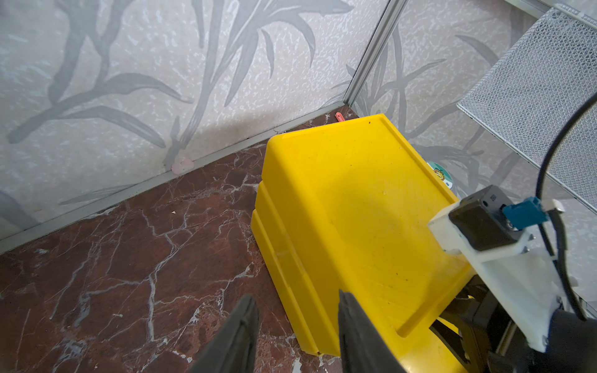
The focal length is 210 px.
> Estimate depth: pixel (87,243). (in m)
0.315m
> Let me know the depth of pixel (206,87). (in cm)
36.9cm
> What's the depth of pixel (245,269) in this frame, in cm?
35.6cm
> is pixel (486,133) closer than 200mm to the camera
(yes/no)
no
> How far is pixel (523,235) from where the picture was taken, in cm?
13.7cm
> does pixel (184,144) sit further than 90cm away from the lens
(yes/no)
no
